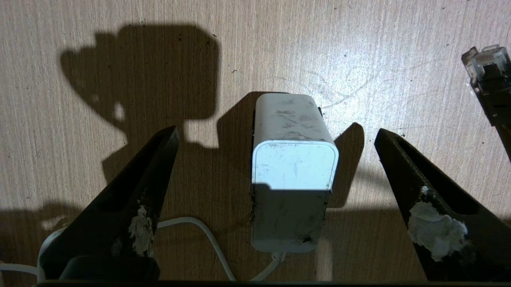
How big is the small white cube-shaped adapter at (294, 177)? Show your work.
Physical size ≈ 6.4 cm
Edges: (291, 252), (298, 94)
Apparent size = √((298 − 291)² + (252 − 94)²) = 158 px
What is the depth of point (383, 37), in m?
0.127
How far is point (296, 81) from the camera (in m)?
0.131
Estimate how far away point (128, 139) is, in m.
0.137
